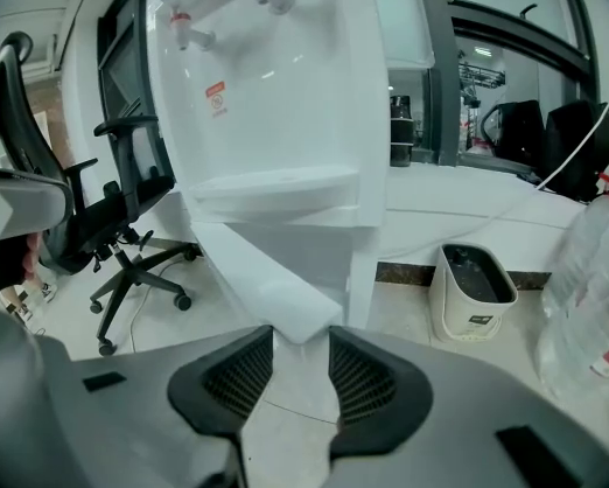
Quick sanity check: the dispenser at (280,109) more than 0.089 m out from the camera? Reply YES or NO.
YES.
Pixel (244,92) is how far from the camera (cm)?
15 cm.
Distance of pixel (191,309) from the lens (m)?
0.59 m.
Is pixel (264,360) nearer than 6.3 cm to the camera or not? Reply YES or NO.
NO.
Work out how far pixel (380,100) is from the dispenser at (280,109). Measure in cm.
10 cm.
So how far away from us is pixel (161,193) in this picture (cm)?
58 cm.
